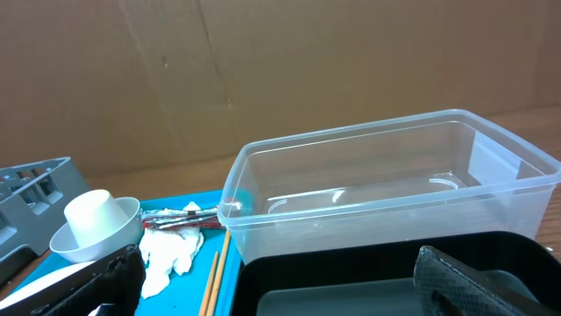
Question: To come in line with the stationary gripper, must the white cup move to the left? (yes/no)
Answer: No

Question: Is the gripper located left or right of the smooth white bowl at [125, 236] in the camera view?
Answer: Right

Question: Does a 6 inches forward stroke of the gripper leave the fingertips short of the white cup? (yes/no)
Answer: Yes

